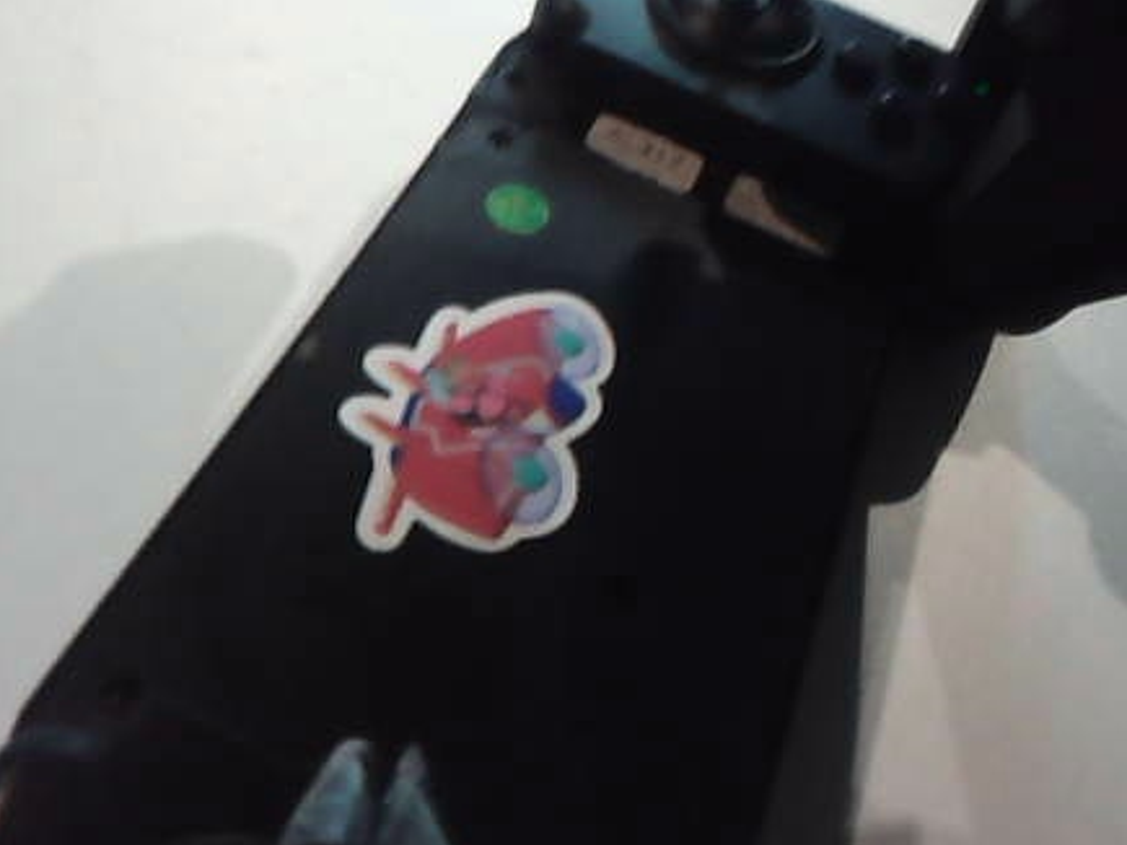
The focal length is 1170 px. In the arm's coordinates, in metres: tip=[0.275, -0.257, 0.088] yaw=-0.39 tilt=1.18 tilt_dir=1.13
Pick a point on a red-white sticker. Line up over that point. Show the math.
Red-white sticker: pixel (480, 416)
Going straight down, the gripper lands: below the image
Error right in the image ≈ 0.011 m
Error up in the image ≈ 0.060 m
Image right, in the arm's axes = (cos(yaw), sin(yaw)) = (cos(-0.39), sin(-0.39)) = (0.925, -0.380)
Image up, in the arm's axes = (-sin(yaw), cos(yaw)) = (0.380, 0.925)
Move = error right × image right + error up × image up = 0.011 × (0.925, -0.380) + 0.060 × (0.380, 0.925) = (0.033, 0.051) m
Goal = tip + move = (0.275, -0.257) + (0.033, 0.051) = (0.308, -0.206) m
Length of the move = √(0.033² + 0.051²) = 0.061 m
Lined up before moving (within 0.02 m)? 0.061 ≥ 0.02, so no
